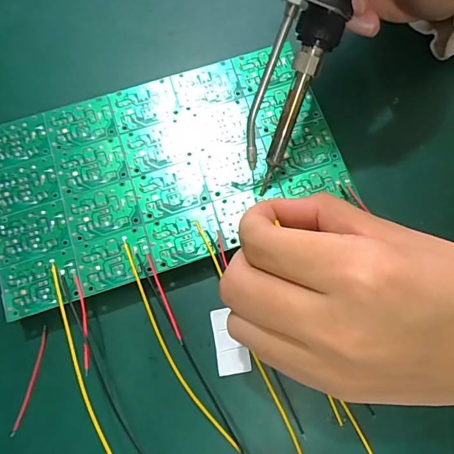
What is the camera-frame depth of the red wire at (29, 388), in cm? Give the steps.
Opposite edges: (46, 327), (12, 437)
Physical span across the line of sight ≈ 5.3 cm
Apparent span = √((46 - 12)² + (437 - 327)²) = 115 px
Focal length ≈ 400 px
Depth = focal length × physical span / apparent span = 400 × 5.3 / 115 = 18.4 cm
